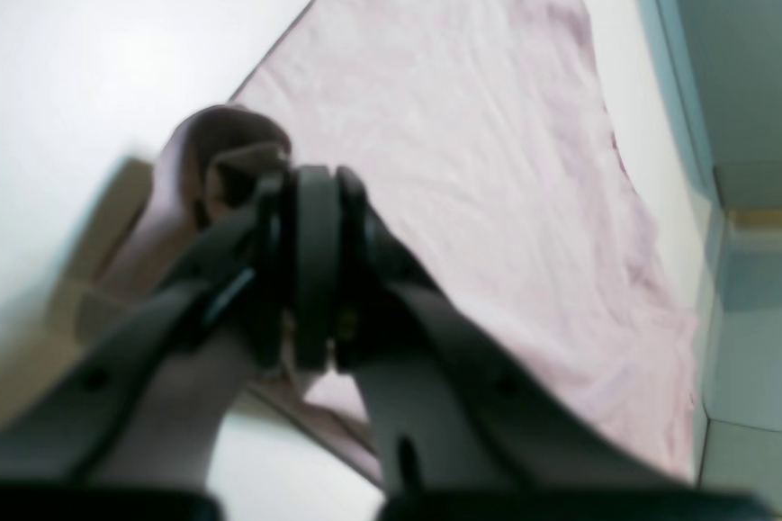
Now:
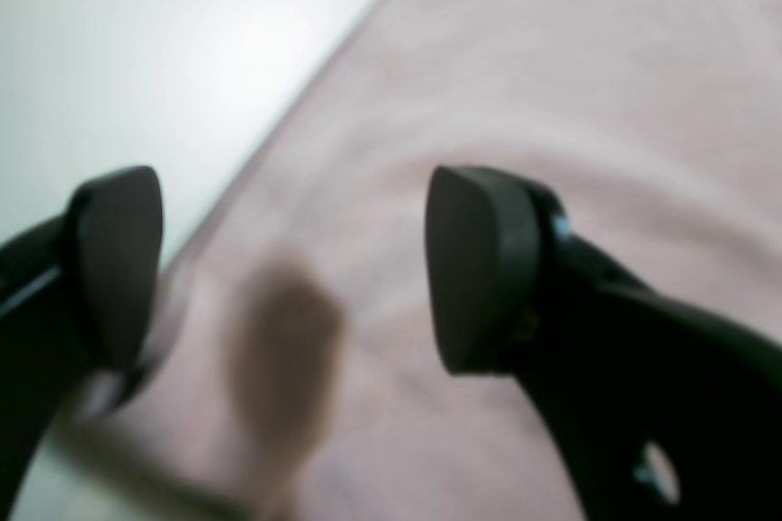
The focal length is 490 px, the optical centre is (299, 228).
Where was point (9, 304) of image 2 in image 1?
on the gripper
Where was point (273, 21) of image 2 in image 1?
[16, 218]
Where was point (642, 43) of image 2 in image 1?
[445, 194]
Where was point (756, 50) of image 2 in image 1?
[539, 188]
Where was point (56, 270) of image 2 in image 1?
on the gripper
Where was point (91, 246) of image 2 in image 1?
on the gripper
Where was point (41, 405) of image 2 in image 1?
on the gripper
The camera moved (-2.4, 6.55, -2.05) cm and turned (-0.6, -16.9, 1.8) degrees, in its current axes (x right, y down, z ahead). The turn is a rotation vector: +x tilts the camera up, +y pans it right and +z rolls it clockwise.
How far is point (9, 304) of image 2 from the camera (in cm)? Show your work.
Same point in image 1: it moves with the camera, so can't triangulate
Depth by eye ≈ 6.7 cm
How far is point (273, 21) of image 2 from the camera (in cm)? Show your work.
Same point in image 1: (16, 218)
Lens distortion: small
With the camera's turn undone = (16, 218) rotated by (0.6, 16.9, -1.8) degrees = (185, 220)
Shift in y = 220 - 21 = 199 px
Pixels from centre = 220 - 228 = -8 px
Depth = (focal length × move down - pixels from centre × move ahead) / shift = (490 × 6.55 - (-8) × (-2.05)) / 199 = (3209.5 - 16.4) / 199 = 3193.1 / 199 = 16.0 cm
